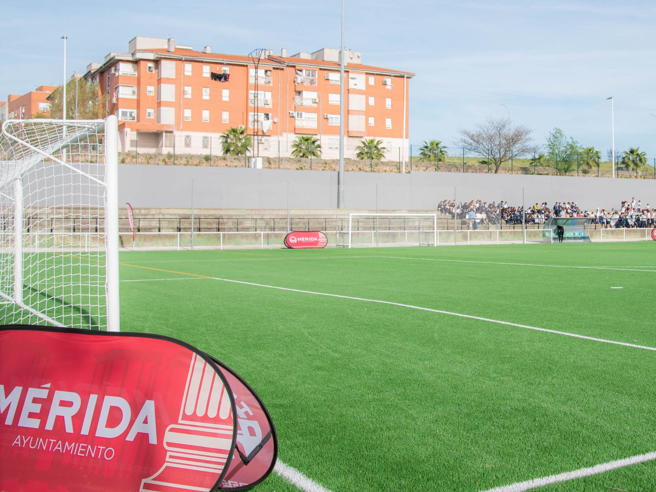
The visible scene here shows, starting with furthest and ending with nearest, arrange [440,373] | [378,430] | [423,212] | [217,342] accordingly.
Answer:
[423,212] > [217,342] > [440,373] > [378,430]

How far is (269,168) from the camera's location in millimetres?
47957

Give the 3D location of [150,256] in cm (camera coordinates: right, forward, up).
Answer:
(-594, 2570, -28)

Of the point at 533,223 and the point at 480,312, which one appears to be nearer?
the point at 480,312

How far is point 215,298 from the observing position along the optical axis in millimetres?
12728

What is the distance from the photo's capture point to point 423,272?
57.8 feet

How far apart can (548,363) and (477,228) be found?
1202 inches

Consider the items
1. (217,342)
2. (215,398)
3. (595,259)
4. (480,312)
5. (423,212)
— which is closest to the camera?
(215,398)

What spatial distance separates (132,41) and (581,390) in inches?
3004

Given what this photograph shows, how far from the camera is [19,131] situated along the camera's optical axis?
8.16m

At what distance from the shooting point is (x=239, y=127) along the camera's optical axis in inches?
2813

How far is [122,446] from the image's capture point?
3.65 m

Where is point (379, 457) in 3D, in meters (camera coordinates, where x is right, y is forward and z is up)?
(0.33, 4.41, -1.27)

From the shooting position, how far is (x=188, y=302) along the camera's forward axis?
12.3 metres

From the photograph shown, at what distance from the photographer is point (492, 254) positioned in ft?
84.4

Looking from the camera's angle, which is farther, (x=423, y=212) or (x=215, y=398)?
(x=423, y=212)

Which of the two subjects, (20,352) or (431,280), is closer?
(20,352)

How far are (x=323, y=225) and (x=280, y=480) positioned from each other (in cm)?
2948

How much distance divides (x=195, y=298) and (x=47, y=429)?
353 inches

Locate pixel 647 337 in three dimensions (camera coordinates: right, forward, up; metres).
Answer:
(3.74, 8.04, -1.08)

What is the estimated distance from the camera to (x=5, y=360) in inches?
161

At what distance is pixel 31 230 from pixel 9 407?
53.6ft

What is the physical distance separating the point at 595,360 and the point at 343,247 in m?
24.0
